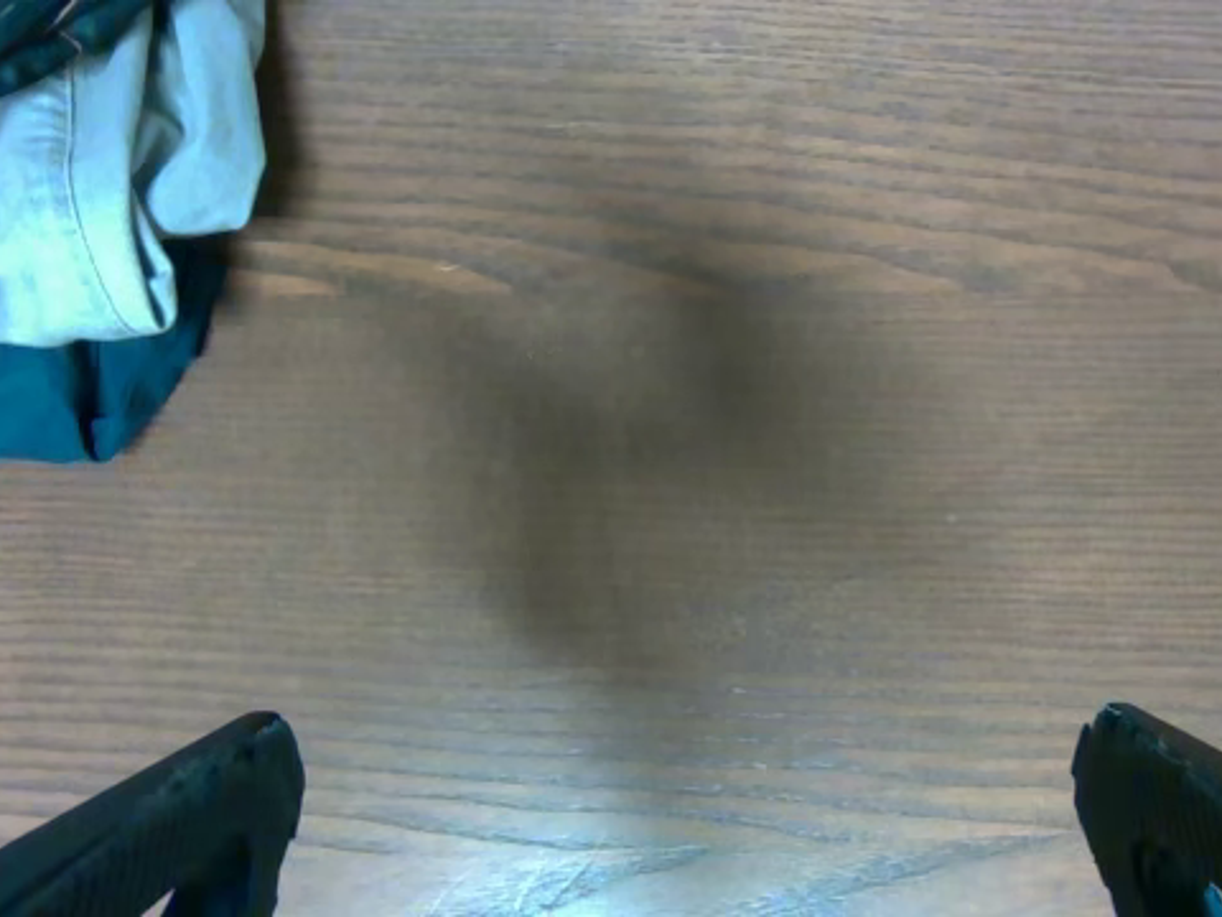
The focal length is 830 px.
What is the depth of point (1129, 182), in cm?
30.9
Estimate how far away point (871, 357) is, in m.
0.287
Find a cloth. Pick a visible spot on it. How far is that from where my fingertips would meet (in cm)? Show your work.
Where the fingertips would meet: pixel (683, 753), depth ≈ 9.5 cm
Cloth: pixel (36, 189), depth ≈ 22.2 cm
Ahead = object depth − fingertip depth = 22.2 − 9.5 = 12.7 cm
Right of the fingertips ≈ -17.7 cm
Down from the fingertips ≈ -10.7 cm
Straight-line distance = √(ahead² + right² + down²) = √(12.7² + (-17.7)² + (-10.7)²) = 24.3 cm
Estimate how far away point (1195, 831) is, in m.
0.075
